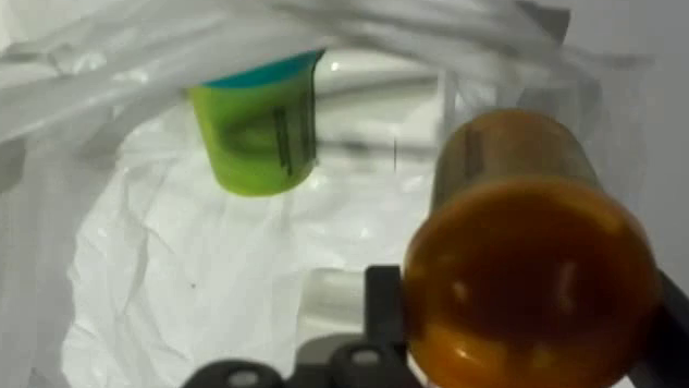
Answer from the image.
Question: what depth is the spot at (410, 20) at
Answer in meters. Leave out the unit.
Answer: 0.213

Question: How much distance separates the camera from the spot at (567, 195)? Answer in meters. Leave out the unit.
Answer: 0.145

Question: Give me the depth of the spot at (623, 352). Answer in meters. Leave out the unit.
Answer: 0.150

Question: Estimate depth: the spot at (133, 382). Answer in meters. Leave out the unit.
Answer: 0.372

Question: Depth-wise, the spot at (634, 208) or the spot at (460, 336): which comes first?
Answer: spot at (460, 336)

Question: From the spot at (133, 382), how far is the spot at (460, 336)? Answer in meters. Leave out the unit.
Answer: 0.260

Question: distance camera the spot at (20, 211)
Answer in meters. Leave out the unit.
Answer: 0.321

